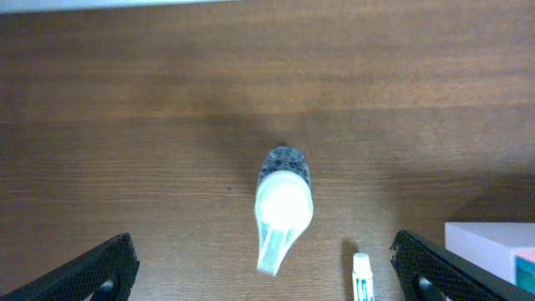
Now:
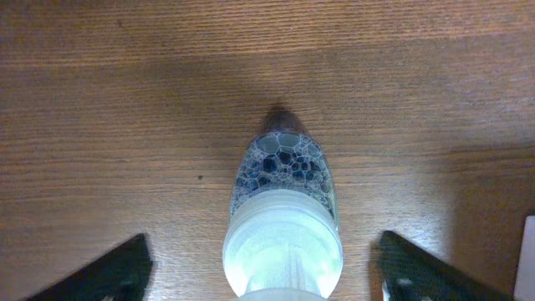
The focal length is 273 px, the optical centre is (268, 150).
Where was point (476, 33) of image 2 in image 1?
[398, 107]
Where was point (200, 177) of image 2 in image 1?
[229, 189]
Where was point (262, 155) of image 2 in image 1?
[274, 156]
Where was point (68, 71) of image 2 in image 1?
[154, 119]
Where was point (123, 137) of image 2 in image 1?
[182, 161]
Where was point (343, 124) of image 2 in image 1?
[322, 157]
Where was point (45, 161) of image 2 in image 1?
[128, 175]
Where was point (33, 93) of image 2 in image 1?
[130, 131]
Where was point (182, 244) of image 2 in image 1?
[212, 237]
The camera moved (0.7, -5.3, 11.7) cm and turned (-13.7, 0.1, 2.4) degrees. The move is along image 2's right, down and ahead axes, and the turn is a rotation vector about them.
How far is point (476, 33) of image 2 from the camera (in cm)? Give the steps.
Same point in image 1: (398, 107)
Lens distortion: small
Corrected for the turn = (398, 107) rotated by (13.7, -0.1, -2.4) degrees = (403, 30)
Shift in x = 403 − 476 = -73 px
Pixels from centre = 403 − 268 = 135 px
Depth = (focal length × move right − pixels from centre × move ahead) ÷ shift = (273 × 0.7 − 135 × 11.7) ÷ (-73) = (191.1 − 1579.5) ÷ (-73) = -1388.4 ÷ (-73) = 19.0 cm
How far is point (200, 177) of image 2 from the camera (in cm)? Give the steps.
Same point in image 1: (229, 189)
Lens distortion: small
Corrected for the turn = (229, 189) rotated by (13.7, -0.1, -2.4) degrees = (229, 125)
Shift in y = 125 − 177 = -52 px
Pixels from centre = 125 − 150 = -25 px
Depth = (focal length × move down − pixels from centre × move ahead) ÷ shift = (273 × (-5.3) − (-25) × 11.7) ÷ (-52) = (-1446.9 − (-292.5)) ÷ (-52) = -1154.4 ÷ (-52) = 22.2 cm
